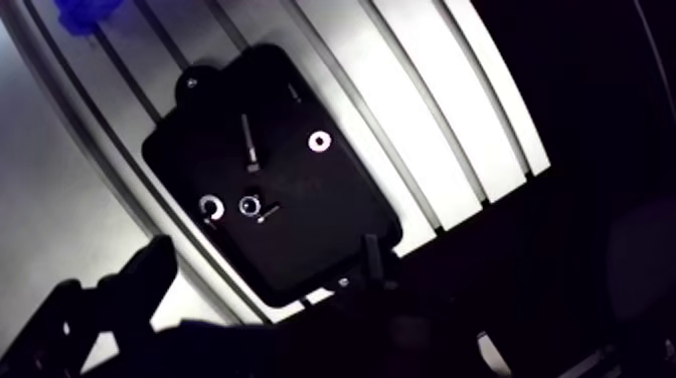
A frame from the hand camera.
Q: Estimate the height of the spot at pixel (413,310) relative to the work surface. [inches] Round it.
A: It's 9 inches up.
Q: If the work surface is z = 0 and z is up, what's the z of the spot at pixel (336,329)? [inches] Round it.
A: Its height is 9 inches.
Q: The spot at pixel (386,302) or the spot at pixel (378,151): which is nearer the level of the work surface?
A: The spot at pixel (378,151) is lower.
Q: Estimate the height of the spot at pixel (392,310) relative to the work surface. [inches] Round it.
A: Its height is 9 inches.
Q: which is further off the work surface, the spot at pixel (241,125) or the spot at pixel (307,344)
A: The spot at pixel (307,344) is higher.
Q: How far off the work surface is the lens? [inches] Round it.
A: It's 12 inches up.
